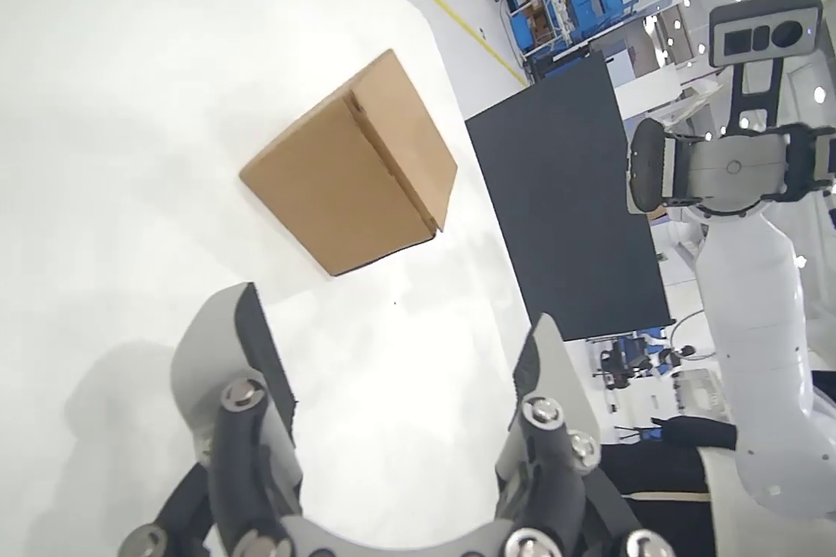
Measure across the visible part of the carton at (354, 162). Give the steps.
Physical size ≈ 8.5 cm
Edges: (311, 108), (419, 244)
Apparent size = √((419 − 311)² + (244 − 108)²) = 174 px
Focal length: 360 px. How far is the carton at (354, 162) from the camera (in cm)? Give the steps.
Depth = focal length × physical size ÷ apparent size = 360 × 8.5 ÷ 174 = 17.6 cm
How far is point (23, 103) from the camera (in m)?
0.127
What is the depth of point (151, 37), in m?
0.176
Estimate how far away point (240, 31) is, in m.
0.225
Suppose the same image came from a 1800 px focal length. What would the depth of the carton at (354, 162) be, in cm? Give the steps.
Depth = focal length × physical size ÷ apparent size = 1800 × 8.5 ÷ 174 = 87.9 cm
